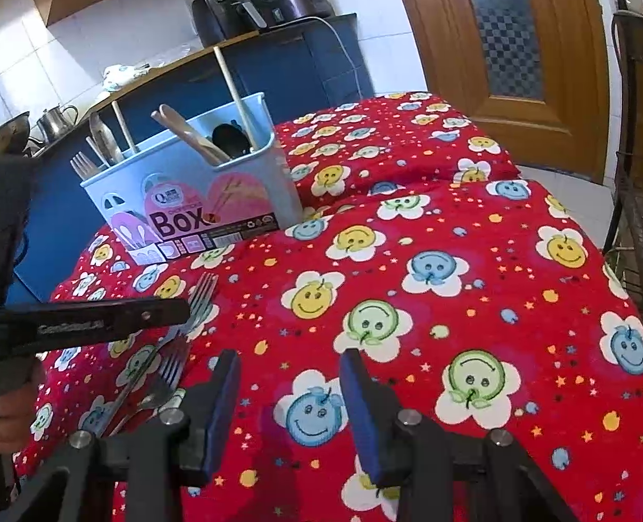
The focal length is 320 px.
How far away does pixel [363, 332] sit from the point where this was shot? The estimated depth of pixel [363, 332] from the camera is 15.9 cm.
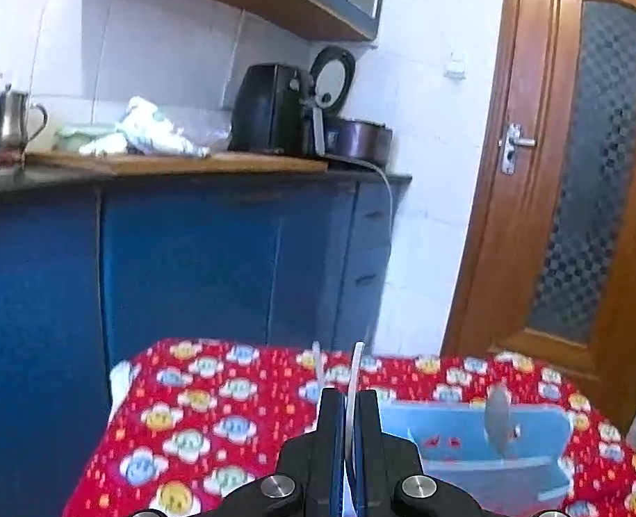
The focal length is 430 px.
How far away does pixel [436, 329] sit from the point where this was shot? The estimated depth of pixel [436, 329] from the camera is 164.8 cm.
